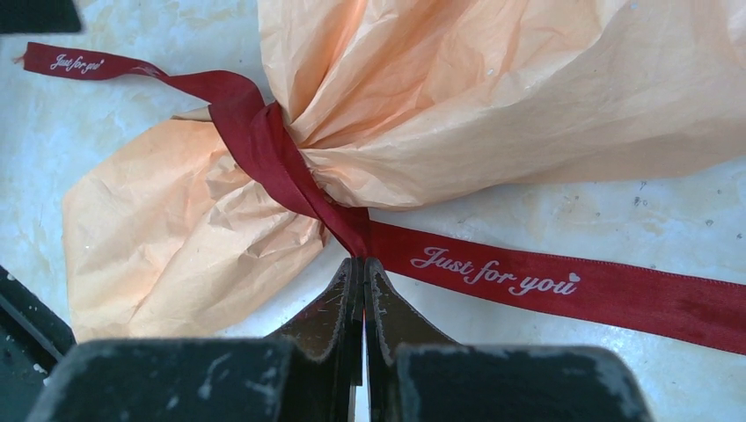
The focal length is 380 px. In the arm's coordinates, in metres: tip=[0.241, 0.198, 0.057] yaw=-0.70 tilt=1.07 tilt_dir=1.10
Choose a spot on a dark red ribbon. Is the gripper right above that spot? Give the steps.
Dark red ribbon: at (687, 308)
Going straight down, the gripper lands at: (399, 267)
Error right in the image ≈ 0.116 m
Error up in the image ≈ -0.016 m
Image right, in the arm's axes = (cos(yaw), sin(yaw)) = (cos(-0.70), sin(-0.70)) = (0.765, -0.644)
Image up, in the arm's axes = (-sin(yaw), cos(yaw)) = (0.644, 0.765)
Move = error right × image right + error up × image up = 0.116 × (0.765, -0.644) + (-0.016) × (0.644, 0.765) = (0.078, -0.087) m
New position = tip + move = (0.241, 0.198) + (0.078, -0.087) = (0.319, 0.111) m
Distance to move = √(0.078² + (-0.087)²) = 0.117 m
Lined up (within 0.02 m)? 0.117 ≥ 0.02, so no
